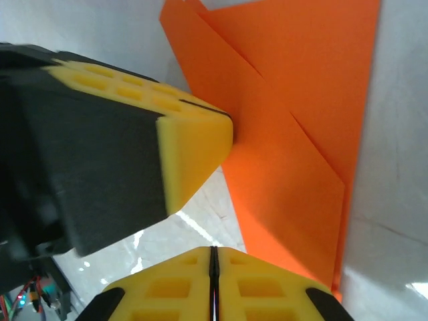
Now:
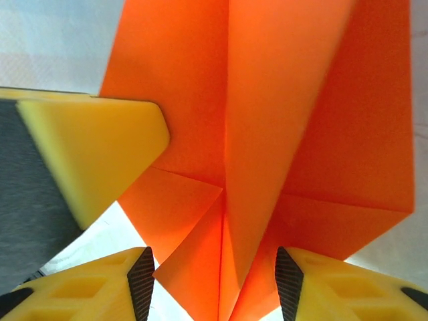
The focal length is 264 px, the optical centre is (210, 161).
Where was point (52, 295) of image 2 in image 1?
on the gripper
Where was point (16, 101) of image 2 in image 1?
moved
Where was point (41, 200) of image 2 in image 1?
moved
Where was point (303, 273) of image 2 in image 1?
on the gripper
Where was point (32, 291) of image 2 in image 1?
on the gripper
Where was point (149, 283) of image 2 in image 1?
on the gripper
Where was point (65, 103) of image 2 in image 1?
moved
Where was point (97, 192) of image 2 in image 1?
moved
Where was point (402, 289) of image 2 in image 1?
on the gripper
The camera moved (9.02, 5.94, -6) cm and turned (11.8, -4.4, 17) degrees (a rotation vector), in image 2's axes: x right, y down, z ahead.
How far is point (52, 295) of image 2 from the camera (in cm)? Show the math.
In image 1: it moves with the camera, so can't triangulate
Depth ≈ 6.1 cm
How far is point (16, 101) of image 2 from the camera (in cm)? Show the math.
In image 1: it moved, so can't triangulate
Depth ≈ 5.7 cm
